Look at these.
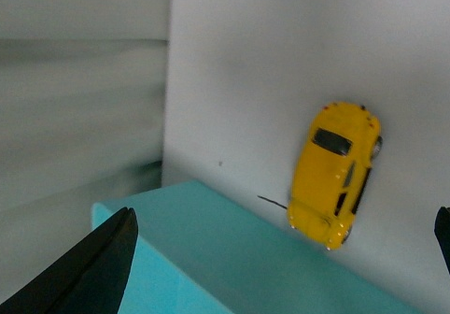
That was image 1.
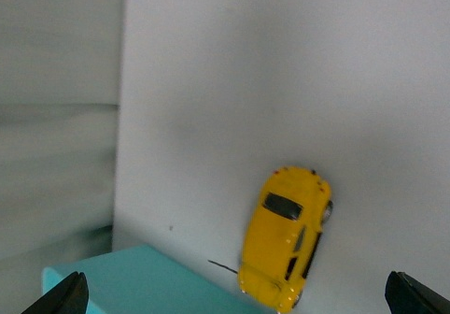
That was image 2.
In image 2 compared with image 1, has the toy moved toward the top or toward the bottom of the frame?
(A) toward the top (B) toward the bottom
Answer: B
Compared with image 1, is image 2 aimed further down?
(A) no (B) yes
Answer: A
